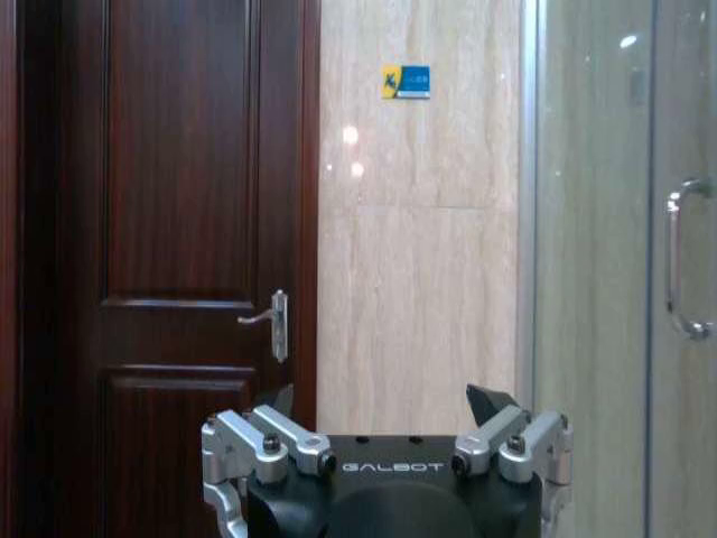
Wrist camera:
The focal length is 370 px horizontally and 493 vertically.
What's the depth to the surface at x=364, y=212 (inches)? Approx. 36.1 in
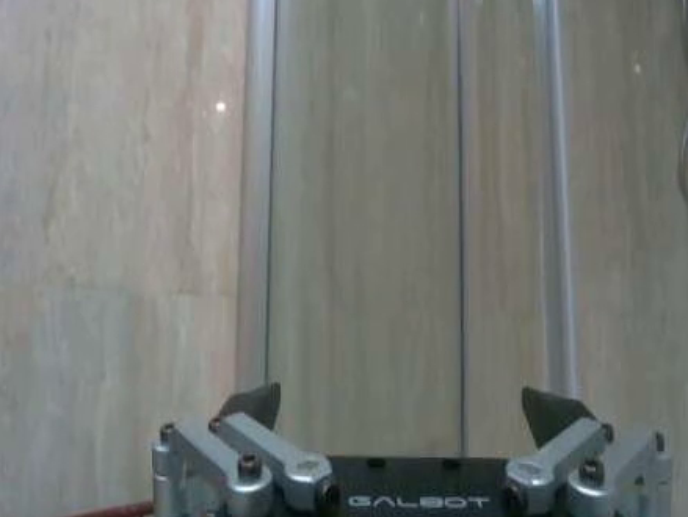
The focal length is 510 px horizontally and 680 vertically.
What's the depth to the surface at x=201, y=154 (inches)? Approx. 29.6 in
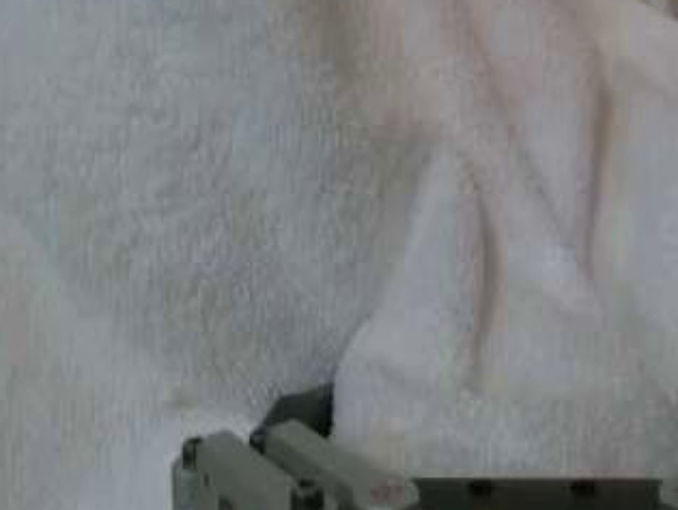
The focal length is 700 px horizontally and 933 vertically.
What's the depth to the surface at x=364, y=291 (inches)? Approx. 8.2 in
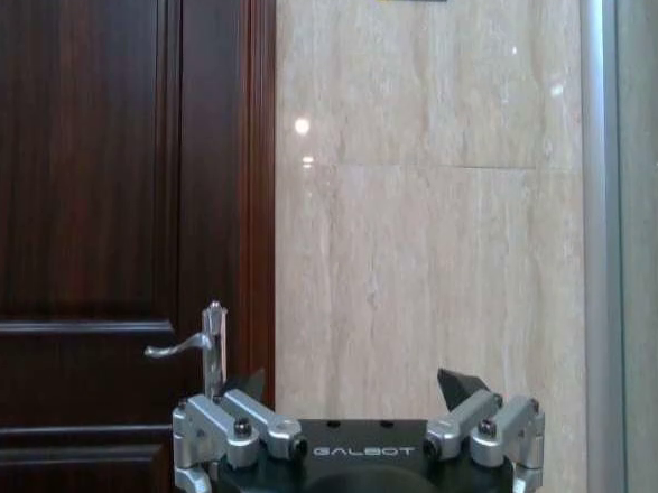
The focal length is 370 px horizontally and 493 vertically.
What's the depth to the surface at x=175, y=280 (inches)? Approx. 25.7 in
